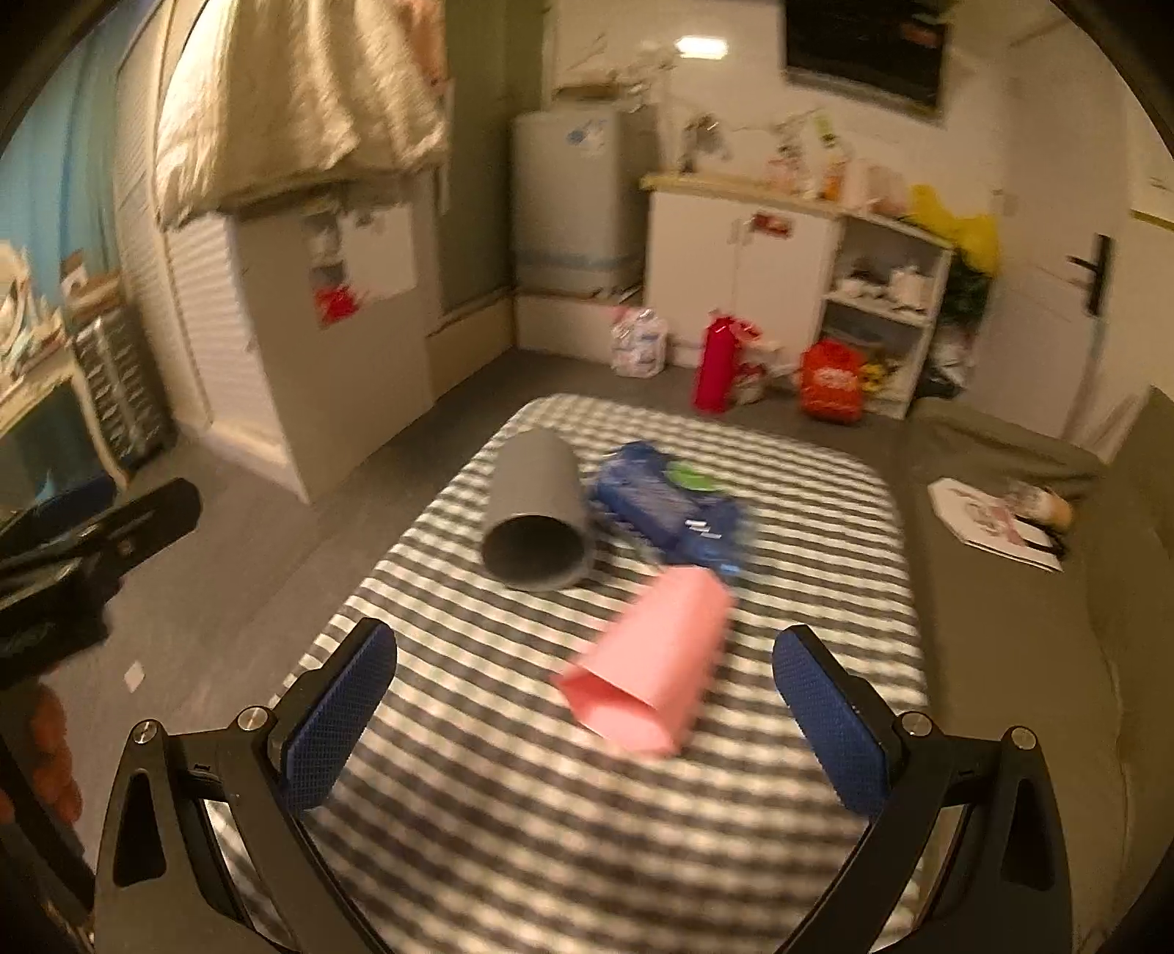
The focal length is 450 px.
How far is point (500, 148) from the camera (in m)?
1.427
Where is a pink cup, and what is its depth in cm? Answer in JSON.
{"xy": [650, 678], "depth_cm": 18.5}
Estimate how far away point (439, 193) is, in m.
1.251
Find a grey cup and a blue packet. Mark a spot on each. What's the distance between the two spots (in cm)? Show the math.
Grey cup: at (539, 509), depth: about 26.3 cm
Blue packet: at (672, 505), depth: about 27.6 cm
Gap in the image plane: about 8.0 cm
Depth gap = 27.6 - 26.3 = 1.3 cm
Straight-line distance = sqrt(gap in the image plane^2 + depth gap^2) = sqrt(8.0^2 + 1.3^2) = 8.1 cm
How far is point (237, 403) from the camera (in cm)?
111.7
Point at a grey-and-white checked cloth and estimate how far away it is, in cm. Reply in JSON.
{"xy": [557, 829], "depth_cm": 17.8}
